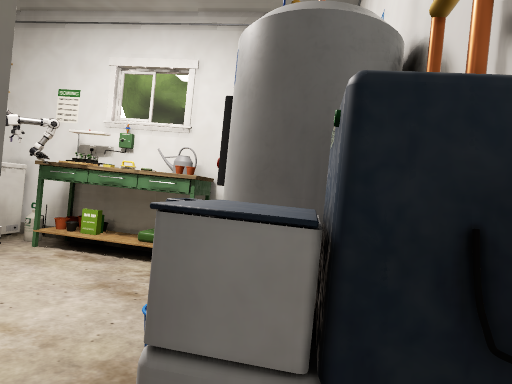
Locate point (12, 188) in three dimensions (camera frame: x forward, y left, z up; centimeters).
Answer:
(375.3, 278.5, 4.0)

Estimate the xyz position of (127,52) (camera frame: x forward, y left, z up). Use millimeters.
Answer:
(3825, 1498, 1626)

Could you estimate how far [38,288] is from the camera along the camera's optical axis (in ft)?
7.367

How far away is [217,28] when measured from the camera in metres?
3.643

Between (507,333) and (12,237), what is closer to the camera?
(507,333)

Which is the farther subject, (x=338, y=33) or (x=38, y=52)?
(x=38, y=52)

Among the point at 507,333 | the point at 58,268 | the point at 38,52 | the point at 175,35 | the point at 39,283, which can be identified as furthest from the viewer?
the point at 38,52

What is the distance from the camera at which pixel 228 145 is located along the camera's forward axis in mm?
1069

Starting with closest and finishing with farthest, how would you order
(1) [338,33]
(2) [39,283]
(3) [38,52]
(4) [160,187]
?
(1) [338,33] < (2) [39,283] < (4) [160,187] < (3) [38,52]

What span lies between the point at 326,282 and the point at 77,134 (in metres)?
4.263

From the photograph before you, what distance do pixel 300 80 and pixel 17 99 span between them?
4530mm

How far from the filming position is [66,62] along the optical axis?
3.960 meters

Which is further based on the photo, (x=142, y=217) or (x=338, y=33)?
(x=142, y=217)

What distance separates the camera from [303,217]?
39.0 cm

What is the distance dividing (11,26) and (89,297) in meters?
2.076

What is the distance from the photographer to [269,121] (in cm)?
88.7

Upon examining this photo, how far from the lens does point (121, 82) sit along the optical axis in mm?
3879

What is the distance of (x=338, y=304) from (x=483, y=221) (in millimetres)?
165

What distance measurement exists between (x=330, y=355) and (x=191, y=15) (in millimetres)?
4066

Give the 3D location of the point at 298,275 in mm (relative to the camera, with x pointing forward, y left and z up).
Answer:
(363, -47, -92)

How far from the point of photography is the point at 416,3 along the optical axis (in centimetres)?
102.6

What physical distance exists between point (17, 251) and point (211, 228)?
142.63 inches

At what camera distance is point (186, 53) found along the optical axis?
12.144ft
